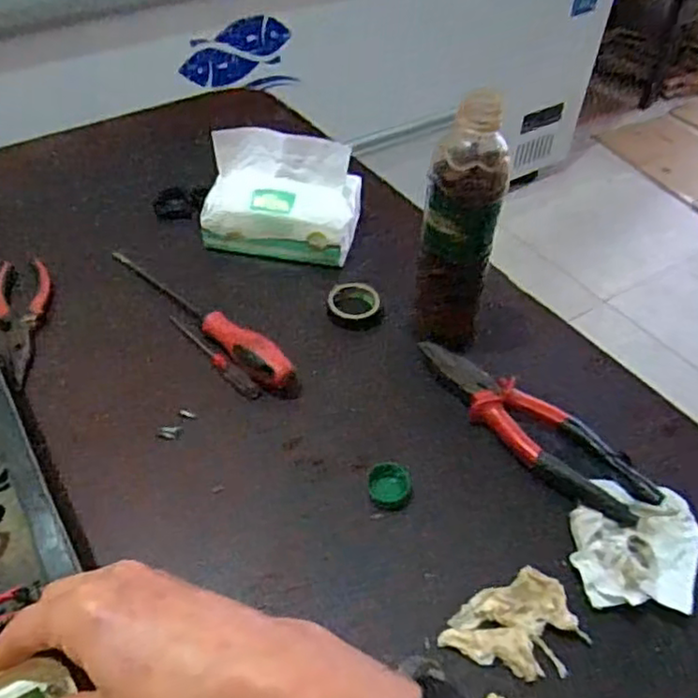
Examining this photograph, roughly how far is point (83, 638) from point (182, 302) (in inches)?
14.12

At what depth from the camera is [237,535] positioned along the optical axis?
18.58 inches

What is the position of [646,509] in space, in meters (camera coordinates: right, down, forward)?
(0.210, 0.113, 0.470)

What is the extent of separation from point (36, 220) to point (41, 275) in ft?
0.314

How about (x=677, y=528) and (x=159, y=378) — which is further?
(x=159, y=378)

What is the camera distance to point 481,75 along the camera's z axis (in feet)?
6.442

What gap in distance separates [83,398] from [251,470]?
155 mm

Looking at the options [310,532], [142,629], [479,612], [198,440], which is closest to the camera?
[142,629]

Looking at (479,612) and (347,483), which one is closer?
(479,612)

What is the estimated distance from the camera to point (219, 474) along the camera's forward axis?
0.500 meters

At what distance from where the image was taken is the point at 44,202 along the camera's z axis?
0.710m

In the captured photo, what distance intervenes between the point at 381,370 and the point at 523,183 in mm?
1835

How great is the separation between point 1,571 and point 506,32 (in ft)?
6.419

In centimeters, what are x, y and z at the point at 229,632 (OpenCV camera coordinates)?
(-5.4, 12.7, 29.7)

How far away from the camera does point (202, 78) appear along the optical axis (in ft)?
4.323

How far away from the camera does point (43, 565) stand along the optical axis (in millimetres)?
383

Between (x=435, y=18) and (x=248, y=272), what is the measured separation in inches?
62.82

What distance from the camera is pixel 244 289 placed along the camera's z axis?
24.50 inches

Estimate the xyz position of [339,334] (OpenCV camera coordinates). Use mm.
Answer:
(-8, -13, 594)

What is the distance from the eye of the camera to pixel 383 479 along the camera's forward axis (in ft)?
1.582

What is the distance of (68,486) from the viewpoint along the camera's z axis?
1.597 feet

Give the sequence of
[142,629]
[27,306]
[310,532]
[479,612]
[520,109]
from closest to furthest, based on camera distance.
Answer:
[142,629] < [479,612] < [310,532] < [27,306] < [520,109]

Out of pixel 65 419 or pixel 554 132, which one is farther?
pixel 554 132
